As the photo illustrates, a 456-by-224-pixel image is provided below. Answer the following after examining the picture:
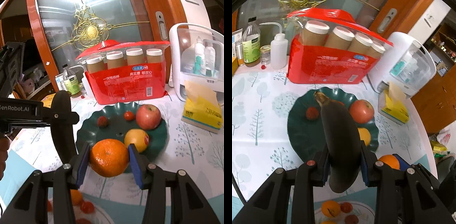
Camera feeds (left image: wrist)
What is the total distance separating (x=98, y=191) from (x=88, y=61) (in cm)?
36.1

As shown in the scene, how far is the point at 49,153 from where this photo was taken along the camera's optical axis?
275 millimetres

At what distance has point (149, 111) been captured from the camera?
24.2 cm

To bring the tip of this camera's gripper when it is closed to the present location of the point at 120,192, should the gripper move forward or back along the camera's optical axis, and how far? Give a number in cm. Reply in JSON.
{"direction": "forward", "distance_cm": 3.4}

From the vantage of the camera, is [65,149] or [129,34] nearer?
[65,149]

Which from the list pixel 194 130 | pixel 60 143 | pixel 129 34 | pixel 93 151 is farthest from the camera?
pixel 129 34

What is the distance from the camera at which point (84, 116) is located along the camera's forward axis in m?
0.400

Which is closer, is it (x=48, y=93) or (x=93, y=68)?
(x=93, y=68)

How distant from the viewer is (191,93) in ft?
0.778

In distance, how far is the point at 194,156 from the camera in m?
0.170

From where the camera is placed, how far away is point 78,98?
21.77 inches

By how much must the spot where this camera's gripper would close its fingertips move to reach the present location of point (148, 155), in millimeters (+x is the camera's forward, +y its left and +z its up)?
(74, -82, -46)

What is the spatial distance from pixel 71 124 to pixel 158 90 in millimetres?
333

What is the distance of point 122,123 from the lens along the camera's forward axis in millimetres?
309

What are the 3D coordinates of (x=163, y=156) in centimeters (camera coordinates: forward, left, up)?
(20.1, -11.6, -9.7)

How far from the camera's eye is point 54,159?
0.835 feet

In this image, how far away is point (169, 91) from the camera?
1.338 ft

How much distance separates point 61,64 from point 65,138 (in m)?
0.622

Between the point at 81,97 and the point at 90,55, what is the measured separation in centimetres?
26.5

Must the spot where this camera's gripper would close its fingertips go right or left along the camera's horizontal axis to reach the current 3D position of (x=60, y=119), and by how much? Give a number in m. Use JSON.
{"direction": "left", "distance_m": 0.067}

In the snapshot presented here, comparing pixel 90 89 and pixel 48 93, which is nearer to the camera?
pixel 90 89

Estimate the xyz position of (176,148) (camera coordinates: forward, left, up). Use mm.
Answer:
(204, -154, -85)

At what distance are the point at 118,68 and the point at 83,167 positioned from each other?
301mm

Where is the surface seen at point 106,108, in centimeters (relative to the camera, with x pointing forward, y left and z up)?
(36.1, 1.8, 1.2)

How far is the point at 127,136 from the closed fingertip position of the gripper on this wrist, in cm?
9.9

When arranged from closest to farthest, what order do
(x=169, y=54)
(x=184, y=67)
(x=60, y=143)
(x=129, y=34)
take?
(x=60, y=143)
(x=184, y=67)
(x=169, y=54)
(x=129, y=34)

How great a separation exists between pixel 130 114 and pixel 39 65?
231.0 cm
